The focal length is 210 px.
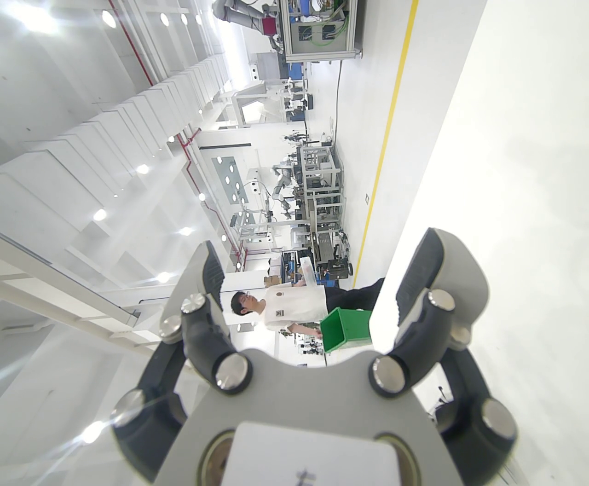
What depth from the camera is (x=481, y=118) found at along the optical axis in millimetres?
254

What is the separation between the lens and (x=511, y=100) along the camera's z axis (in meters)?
0.216

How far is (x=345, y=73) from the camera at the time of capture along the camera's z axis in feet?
10.569

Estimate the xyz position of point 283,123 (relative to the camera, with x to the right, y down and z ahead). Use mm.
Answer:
(-841, -3009, 5915)

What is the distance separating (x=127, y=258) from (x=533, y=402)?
5800 millimetres

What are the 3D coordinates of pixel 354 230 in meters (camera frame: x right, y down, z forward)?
(0.749, 0.061, 3.643)

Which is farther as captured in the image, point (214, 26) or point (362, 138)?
point (214, 26)

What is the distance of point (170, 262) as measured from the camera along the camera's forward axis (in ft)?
16.555

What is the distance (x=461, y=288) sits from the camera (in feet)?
0.252

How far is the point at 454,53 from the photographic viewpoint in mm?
1154

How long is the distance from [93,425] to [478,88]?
268.05 inches

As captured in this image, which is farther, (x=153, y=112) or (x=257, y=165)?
(x=257, y=165)

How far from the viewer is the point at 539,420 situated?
0.210m

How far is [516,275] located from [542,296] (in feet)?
0.092

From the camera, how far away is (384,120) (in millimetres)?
2077

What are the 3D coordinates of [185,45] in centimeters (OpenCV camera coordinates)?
(-313.1, -449.1, 506.9)

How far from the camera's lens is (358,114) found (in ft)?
9.269

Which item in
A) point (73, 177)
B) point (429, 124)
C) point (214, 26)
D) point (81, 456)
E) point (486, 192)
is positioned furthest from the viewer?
point (214, 26)

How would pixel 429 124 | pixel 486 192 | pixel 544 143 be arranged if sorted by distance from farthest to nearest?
pixel 429 124 → pixel 486 192 → pixel 544 143

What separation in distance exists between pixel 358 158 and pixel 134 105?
390.3 centimetres

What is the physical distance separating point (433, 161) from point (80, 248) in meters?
5.430

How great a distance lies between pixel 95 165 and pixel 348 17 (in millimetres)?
3983

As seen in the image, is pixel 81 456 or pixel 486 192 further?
pixel 81 456
